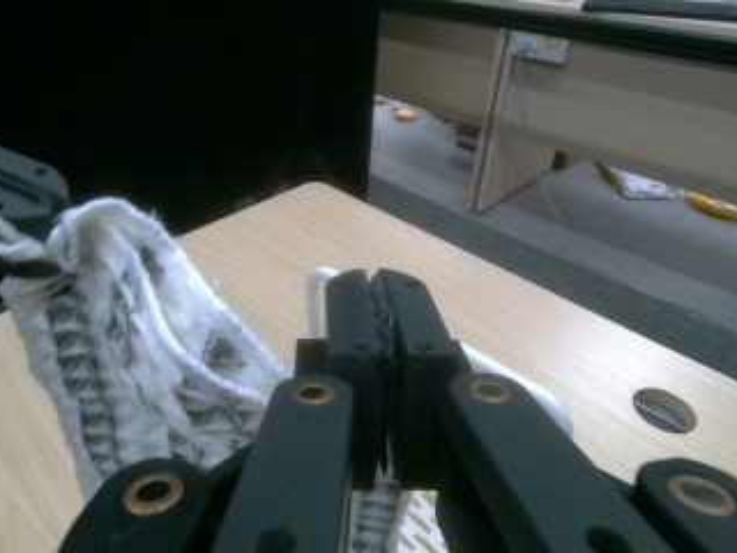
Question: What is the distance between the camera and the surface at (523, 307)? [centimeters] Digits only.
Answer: 56.6

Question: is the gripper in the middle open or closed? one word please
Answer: closed

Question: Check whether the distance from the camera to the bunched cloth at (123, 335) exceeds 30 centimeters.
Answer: Nope.

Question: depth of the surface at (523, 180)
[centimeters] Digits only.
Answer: 206.2

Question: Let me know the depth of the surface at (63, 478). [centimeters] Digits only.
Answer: 36.9

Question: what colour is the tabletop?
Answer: the tabletop is a light wood tan.

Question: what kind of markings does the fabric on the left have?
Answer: it has dark grey patterned markings, including a column of triangle-like shapes.

